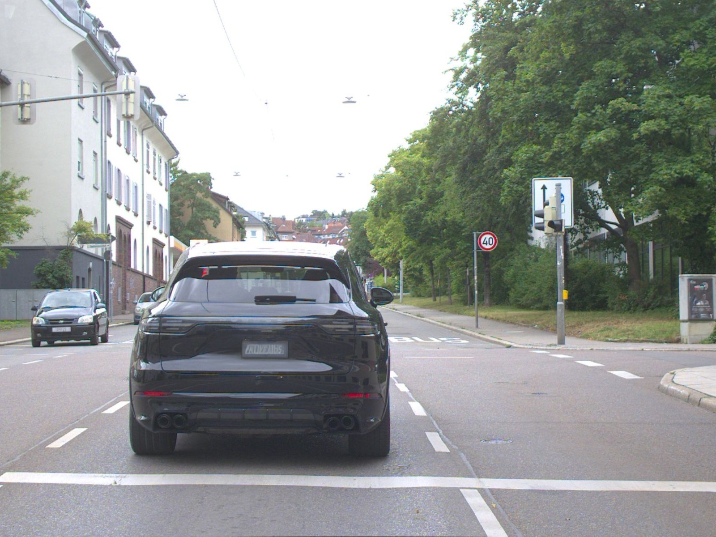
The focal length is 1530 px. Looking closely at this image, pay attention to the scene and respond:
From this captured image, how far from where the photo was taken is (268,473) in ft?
36.3

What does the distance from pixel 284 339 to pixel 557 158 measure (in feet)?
98.6

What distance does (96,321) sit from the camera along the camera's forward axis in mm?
38536

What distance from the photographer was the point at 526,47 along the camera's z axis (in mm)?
47823

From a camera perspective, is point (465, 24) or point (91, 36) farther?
point (91, 36)

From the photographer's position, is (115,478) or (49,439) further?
(49,439)

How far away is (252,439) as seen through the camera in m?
10.9

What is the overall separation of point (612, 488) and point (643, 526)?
5.00ft

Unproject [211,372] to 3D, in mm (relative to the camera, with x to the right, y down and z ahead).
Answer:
(-1027, 729, 10783)

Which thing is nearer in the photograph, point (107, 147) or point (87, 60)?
point (87, 60)

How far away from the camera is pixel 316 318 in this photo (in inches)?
421

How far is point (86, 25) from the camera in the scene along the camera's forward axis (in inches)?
2561

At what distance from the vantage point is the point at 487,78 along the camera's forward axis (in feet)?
162

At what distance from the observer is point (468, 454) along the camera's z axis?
12.3 m

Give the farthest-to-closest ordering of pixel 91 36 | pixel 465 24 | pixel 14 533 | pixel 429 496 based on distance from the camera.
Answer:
pixel 91 36, pixel 465 24, pixel 429 496, pixel 14 533

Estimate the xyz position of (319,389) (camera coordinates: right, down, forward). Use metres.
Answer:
(-0.27, 0.84, 10.78)

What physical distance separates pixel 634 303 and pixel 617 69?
11.9 m

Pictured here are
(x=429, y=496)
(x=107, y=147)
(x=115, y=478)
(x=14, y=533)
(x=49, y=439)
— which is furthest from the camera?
(x=107, y=147)

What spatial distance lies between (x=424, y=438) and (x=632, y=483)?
9.80 ft

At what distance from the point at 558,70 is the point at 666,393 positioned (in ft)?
76.1

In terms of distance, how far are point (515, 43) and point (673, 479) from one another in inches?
1486

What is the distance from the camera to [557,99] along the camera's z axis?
40.4 meters

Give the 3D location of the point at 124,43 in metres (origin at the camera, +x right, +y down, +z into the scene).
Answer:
(-11.99, -11.44, 78.44)
